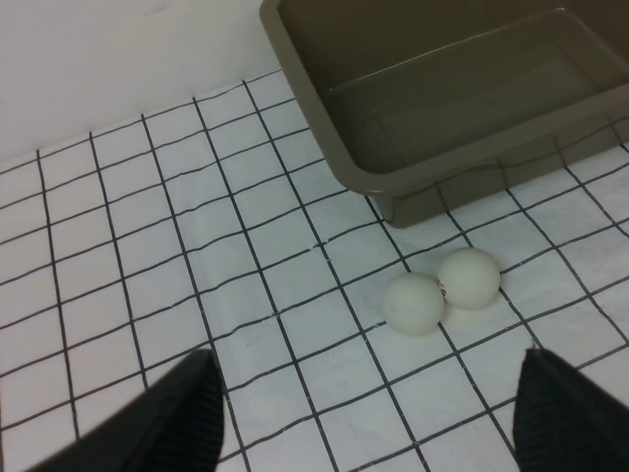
Of the two, the spot at (568, 59) and the spot at (454, 314), which is closest to the camera?
The closer one is the spot at (454, 314).
From the spot at (472, 217), how far is the spot at (568, 59)?
I get 7.4 in.
Report the point-to-point distance between the spot at (116, 387) and the spot at (232, 359).
Roughly 3.0 in.
What's the camera's distance to the spot at (116, 387)?
The spot at (116, 387) sits about 15.6 in away.
camera to the spot at (289, 139) distance pls
19.8 in from the camera.
How far back from the lens is the spot at (40, 324)?
Depth: 17.1 in.
What's the depth to the spot at (472, 217)?
Depth: 16.7 in.
